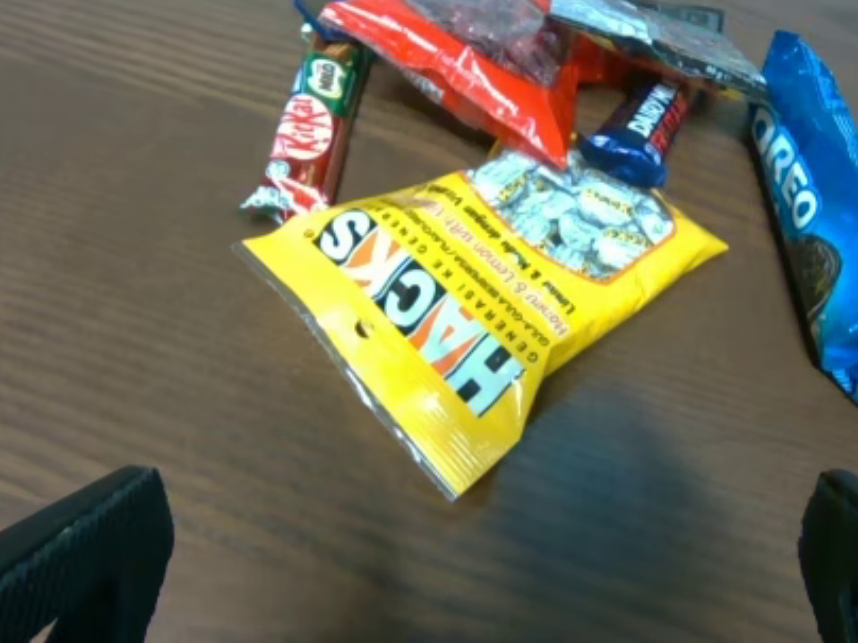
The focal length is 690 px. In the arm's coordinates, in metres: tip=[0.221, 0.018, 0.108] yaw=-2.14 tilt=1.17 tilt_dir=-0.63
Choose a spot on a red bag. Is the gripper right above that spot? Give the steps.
Red bag: pixel (476, 35)
Where the gripper would land: below the picture
Error right in the picture ≈ 0.006 m
Error up in the picture ≈ 0.224 m
Picture right, in the arm's axes = (cos(yaw), sin(yaw)) = (cos(-2.14), sin(-2.14)) = (-0.539, -0.842)
Picture up, in the arm's axes = (-sin(yaw), cos(yaw)) = (0.842, -0.539)
Move = error right × picture right + error up × picture up = 0.006 × (-0.539, -0.842) + 0.224 × (0.842, -0.539) = (0.185, -0.126) m
New position = tip + move = (0.221, 0.018) + (0.185, -0.126) = (0.406, -0.108) m
Length of the move = √(0.185² + (-0.126)²) = 0.224 m
Lined up (within 0.02 m)? 0.224 ≥ 0.02, so no
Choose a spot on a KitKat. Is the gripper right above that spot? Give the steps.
KitKat: pixel (302, 130)
Where the gripper would land: below the picture
Error right in the picture ≈ -0.060 m
Error up in the picture ≈ 0.190 m
Picture right, in the arm's axes = (cos(yaw), sin(yaw)) = (cos(-2.14), sin(-2.14)) = (-0.539, -0.842)
Picture up, in the arm's axes = (-sin(yaw), cos(yaw)) = (0.842, -0.539)
Move = error right × picture right + error up × picture up = -0.060 × (-0.539, -0.842) + 0.190 × (0.842, -0.539) = (0.192, -0.052) m
New position = tip + move = (0.221, 0.018) + (0.192, -0.052) = (0.413, -0.034) m
Length of the move = √(0.192² + (-0.052)²) = 0.199 m
Lined up (within 0.02 m)? 0.199 ≥ 0.02, so no
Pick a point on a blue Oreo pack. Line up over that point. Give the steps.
Blue Oreo pack: pixel (842, 215)
Where the gripper would land: below the picture
Error right in the picture ≈ 0.158 m
Error up in the picture ≈ 0.159 m
Picture right, in the arm's axes = (cos(yaw), sin(yaw)) = (cos(-2.14), sin(-2.14)) = (-0.539, -0.842)
Picture up, in the arm's axes = (-sin(yaw), cos(yaw)) = (0.842, -0.539)
Move = error right × picture right + error up × picture up = 0.158 × (-0.539, -0.842) + 0.159 × (0.842, -0.539) = (0.049, -0.219) m
New position = tip + move = (0.221, 0.018) + (0.049, -0.219) = (0.270, -0.201) m
Length of the move = √(0.049² + (-0.219)²) = 0.224 m
Already lined up (within 0.02 m)? 0.224 ≥ 0.02, so no
